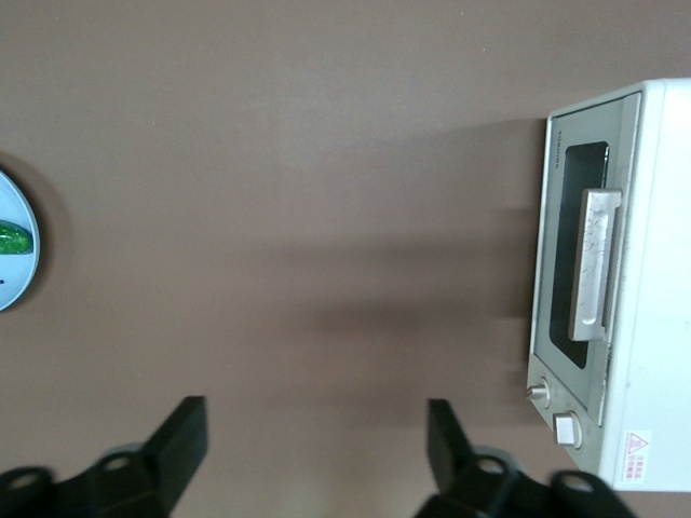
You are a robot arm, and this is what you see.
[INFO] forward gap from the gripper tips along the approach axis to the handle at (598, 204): 20.2 centimetres
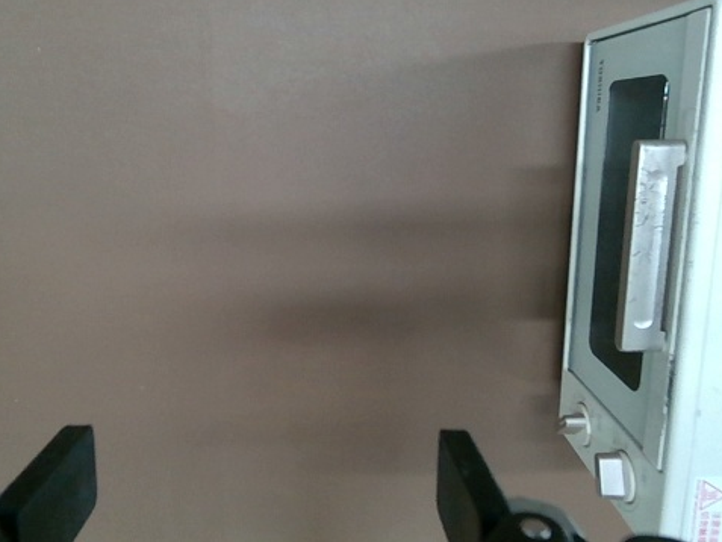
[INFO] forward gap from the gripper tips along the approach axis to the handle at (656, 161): 20.6 centimetres
